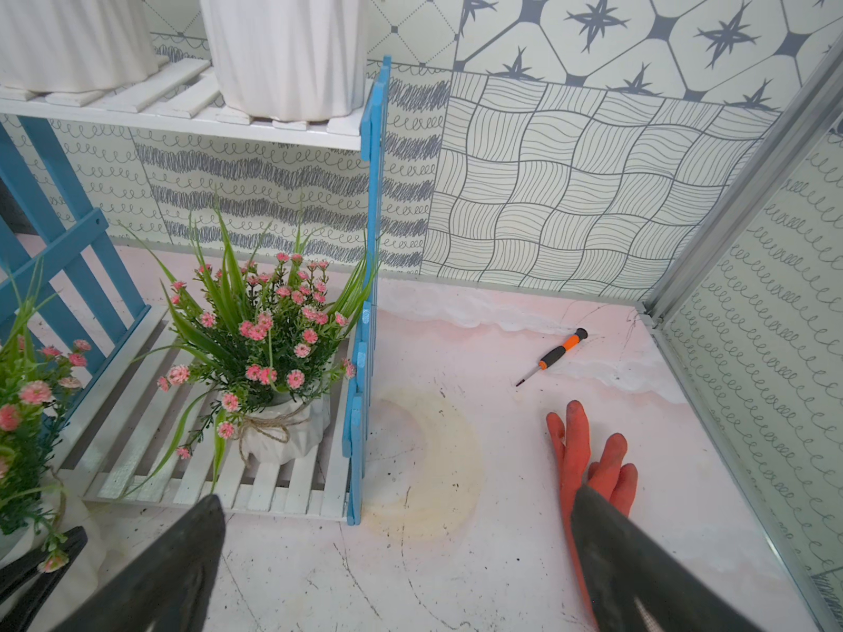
<question>From the tips of the fingers, how far forward along the approach axis is the blue-framed white slatted rack at column 118, row 428?</question>
<answer>Approx. 0.188 meters.</answer>
<question>L/R offset to the orange glove from the tips?</question>
<answer>About 0.201 meters right, I think.</answer>
<question>State the lateral offset of the blue-framed white slatted rack at column 118, row 428 with respect to the gripper tips.</question>
<answer>Best guess: 0.261 meters left.</answer>
<question>After going 0.3 meters forward, am I still short of the orange glove?</question>
<answer>no</answer>
